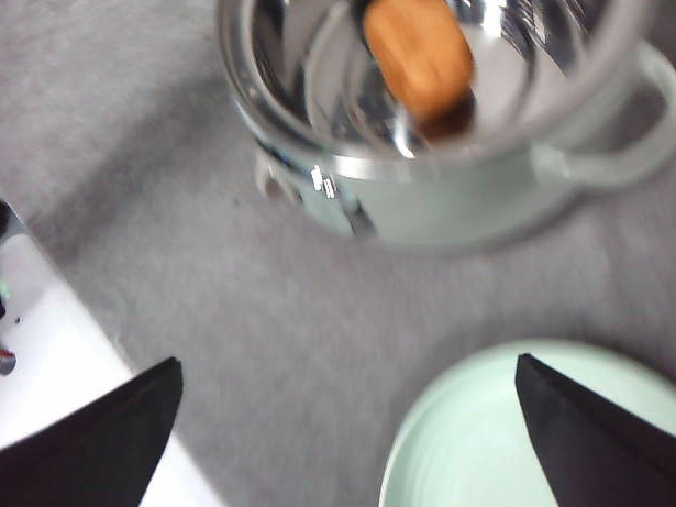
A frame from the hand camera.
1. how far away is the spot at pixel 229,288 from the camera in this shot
About 39.7 cm from the camera.
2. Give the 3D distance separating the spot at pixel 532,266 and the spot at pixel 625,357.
Around 7.7 cm, point to point.
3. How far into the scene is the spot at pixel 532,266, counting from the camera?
Roughly 33.3 cm.
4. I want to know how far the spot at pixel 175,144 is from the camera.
Maybe 45.7 cm.
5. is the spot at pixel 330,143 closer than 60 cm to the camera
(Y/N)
Y
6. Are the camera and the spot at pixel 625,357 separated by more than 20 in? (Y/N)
N
